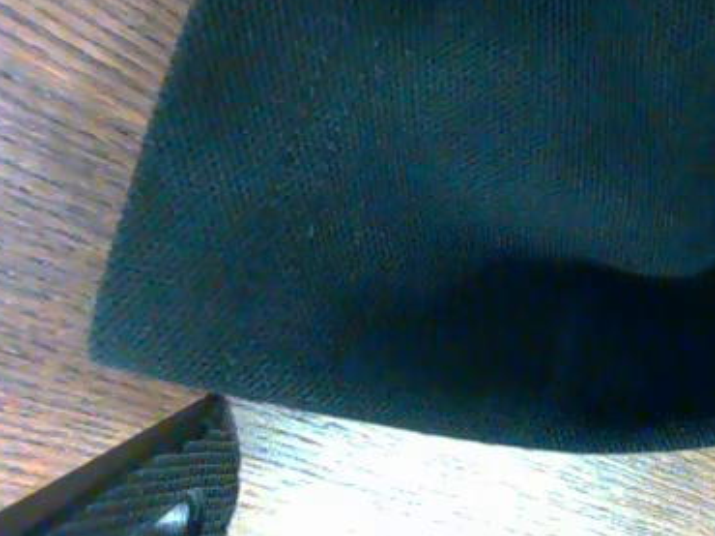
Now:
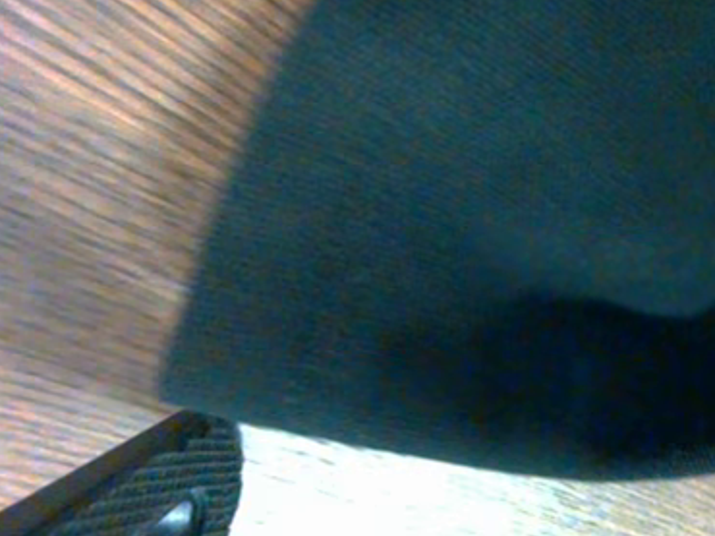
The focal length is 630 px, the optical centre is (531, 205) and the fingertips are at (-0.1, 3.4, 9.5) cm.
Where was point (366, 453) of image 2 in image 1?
[324, 422]
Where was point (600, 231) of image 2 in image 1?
[578, 181]
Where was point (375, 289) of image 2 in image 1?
[327, 245]
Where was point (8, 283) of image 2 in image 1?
out of view
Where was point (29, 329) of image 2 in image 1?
out of view
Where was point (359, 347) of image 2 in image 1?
[310, 306]
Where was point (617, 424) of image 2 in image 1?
[605, 393]
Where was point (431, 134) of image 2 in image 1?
[375, 74]
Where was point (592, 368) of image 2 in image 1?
[579, 333]
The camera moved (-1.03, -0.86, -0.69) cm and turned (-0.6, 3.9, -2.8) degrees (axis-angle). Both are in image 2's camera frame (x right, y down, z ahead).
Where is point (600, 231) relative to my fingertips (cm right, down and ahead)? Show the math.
In image 1: (578, 181)
Lens distortion: small
Corrected for the turn = (578, 181) rotated by (0.6, -3.9, 2.8) degrees = (536, 176)
Disparity in x = 536 - 600 = -64 px
Pixels from centre = 536 - 531 = 5 px
Depth = (focal length * move right - pixels from centre * move ahead) / disparity = (630 * (-1.03) - 5 * (-0.69)) / (-64) = (-648.9 - (-3.45)) / (-64) = -645.45 / (-64) = 10.1 cm
Right of the camera = (x - centre x) * depth / focal length = (600 - 531) * 10.1 / 630 = 1.1 cm
Down from the camera = (y - centre y) * depth / focal length = (231 - 205) * 10.1 / 630 = 0.4 cm
From the fingertips = (right, down, depth) - fingertips = (1.1, 0.4, 10.1) - (-0.1, 3.4, 9.5) = (1.2, -3.0, 0.6) cm
Between the fingers? no
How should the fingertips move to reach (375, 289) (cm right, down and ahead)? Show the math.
In image 1: (327, 245)
Lens distortion: small
Corrected for the turn = (327, 245) rotated by (0.6, -3.9, 2.8) degrees = (277, 228)
Disparity in x = 277 - 375 = -98 px
Pixels from centre = 277 - 531 = -254 px
Depth = (focal length * move right - pixels from centre * move ahead) / disparity = (630 * (-1.03) - (-254) * (-0.69)) / (-98) = (-648.9 - 175.26) / (-98) = -824.16 / (-98) = 8.4 cm
Right of the camera = (x - centre x) * depth / focal length = (375 - 531) * 8.4 / 630 = -2.1 cm
Down from the camera = (y - centre y) * depth / focal length = (289 - 205) * 8.4 / 630 = 1.1 cm
From the fingertips = (right, down, depth) - fingertips = (-2.1, 1.1, 8.4) - (-0.1, 3.4, 9.5) = (-2.0, -2.3, -1.1) cm
Between the fingers? no
